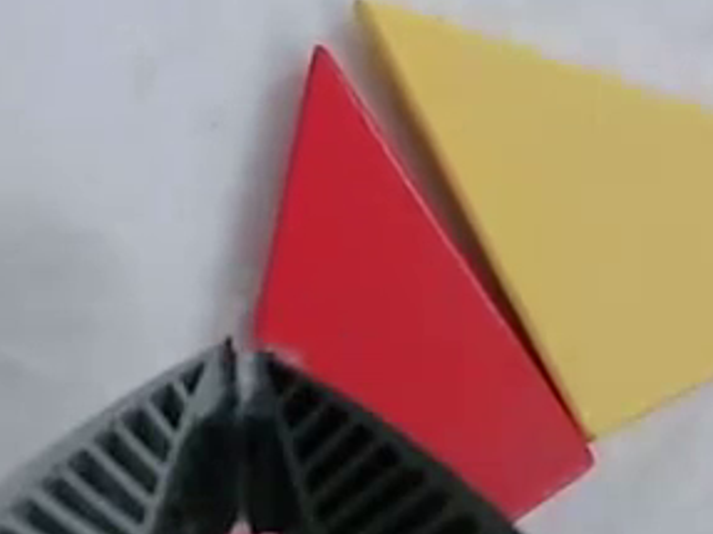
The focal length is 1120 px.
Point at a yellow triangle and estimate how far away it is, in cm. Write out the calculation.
Pixel: (664, 234)
Edge pixels: (583, 420), (687, 103)
Size in pixels = √((687 − 583)² + (420 − 103)²) = 334 px
Real size ≈ 4.5 cm
Depth = focal length × real size ÷ size in pixels = 1120 × 4.5 ÷ 334 = 15.1 cm
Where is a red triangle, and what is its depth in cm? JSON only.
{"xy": [371, 301], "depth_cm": 15.0}
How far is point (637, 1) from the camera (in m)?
0.163
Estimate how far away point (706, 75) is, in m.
0.163
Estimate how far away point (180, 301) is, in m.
0.157
